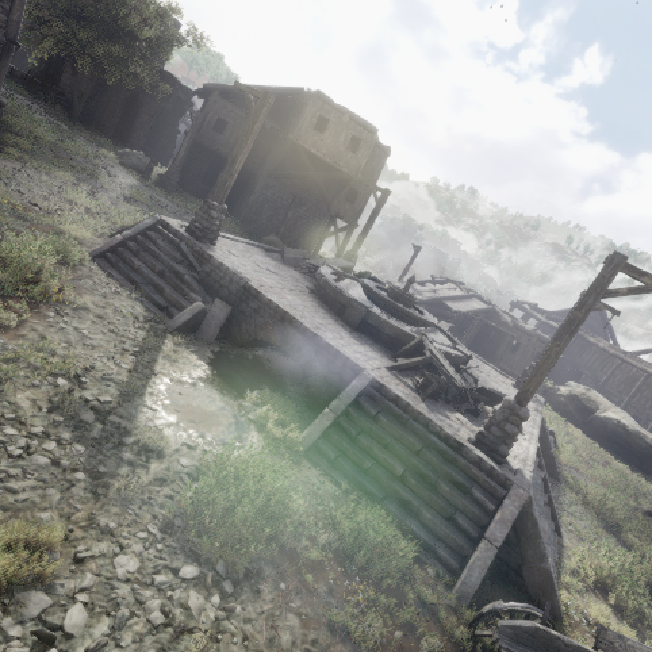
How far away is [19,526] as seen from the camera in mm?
4641

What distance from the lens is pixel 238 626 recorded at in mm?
5051

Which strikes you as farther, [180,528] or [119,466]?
[119,466]

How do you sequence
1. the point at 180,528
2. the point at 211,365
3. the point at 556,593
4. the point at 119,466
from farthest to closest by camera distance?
the point at 211,365, the point at 556,593, the point at 119,466, the point at 180,528

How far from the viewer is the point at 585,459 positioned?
19.8 metres

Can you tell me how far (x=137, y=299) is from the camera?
11.1 metres

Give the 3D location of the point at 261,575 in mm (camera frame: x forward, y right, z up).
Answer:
(5777, -808, -3145)

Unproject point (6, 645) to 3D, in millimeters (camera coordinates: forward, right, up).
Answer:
(3890, -2659, -2644)

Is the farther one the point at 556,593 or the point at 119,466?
the point at 556,593

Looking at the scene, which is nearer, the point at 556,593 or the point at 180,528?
the point at 180,528

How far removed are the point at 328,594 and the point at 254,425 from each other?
3439 mm

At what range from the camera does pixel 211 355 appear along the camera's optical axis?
10.4 m

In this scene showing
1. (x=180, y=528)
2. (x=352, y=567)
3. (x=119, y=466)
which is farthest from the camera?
(x=352, y=567)

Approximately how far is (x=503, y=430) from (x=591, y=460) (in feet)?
46.4

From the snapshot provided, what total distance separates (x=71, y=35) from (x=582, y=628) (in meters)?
35.3

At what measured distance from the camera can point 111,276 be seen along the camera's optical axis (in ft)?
37.0

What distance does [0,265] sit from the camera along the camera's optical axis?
28.2 feet

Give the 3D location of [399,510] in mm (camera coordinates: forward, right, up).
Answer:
(8201, 1370, -3362)

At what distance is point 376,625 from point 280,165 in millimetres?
26077

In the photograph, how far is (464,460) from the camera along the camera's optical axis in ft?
28.5

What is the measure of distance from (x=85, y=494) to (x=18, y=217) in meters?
9.76

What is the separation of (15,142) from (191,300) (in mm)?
13580

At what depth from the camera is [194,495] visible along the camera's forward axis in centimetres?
605
